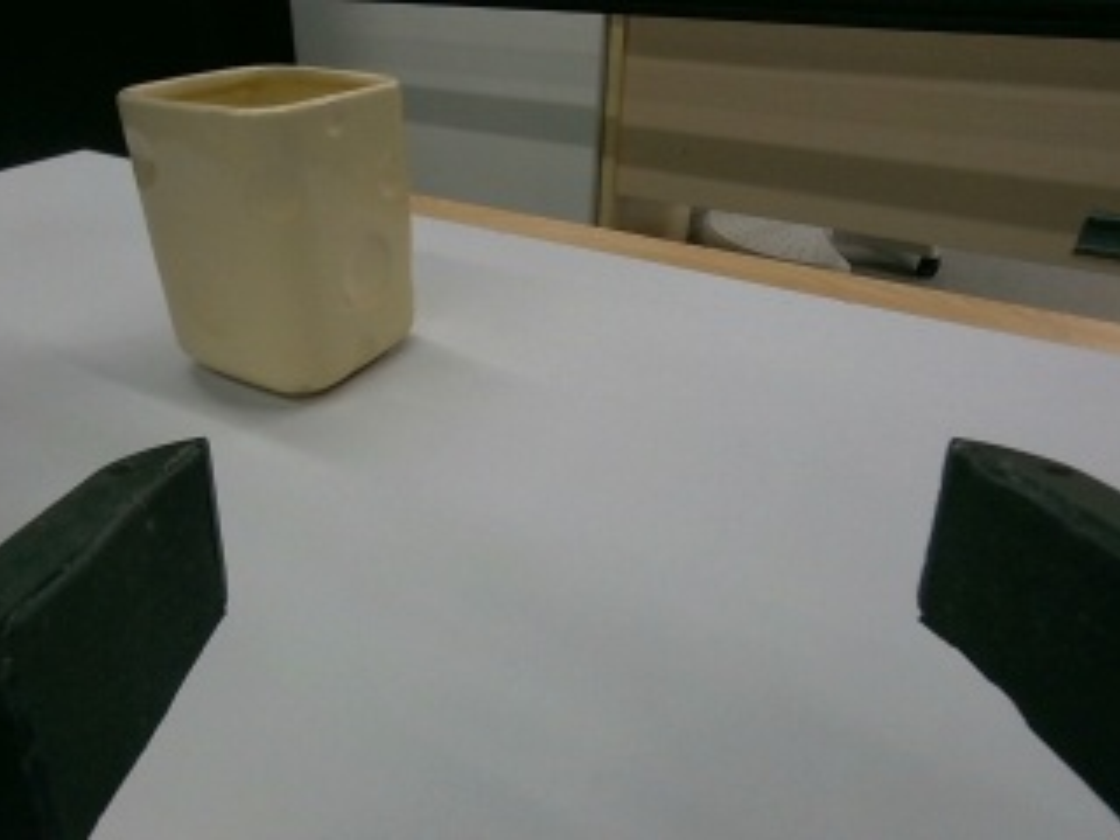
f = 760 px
The breadth of the cup located at x=264, y=145 is about 9.6 cm.
